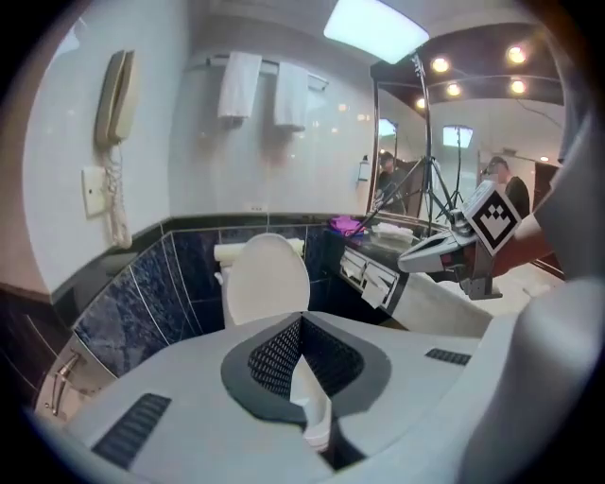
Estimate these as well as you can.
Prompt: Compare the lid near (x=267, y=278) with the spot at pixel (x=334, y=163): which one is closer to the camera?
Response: the lid near (x=267, y=278)

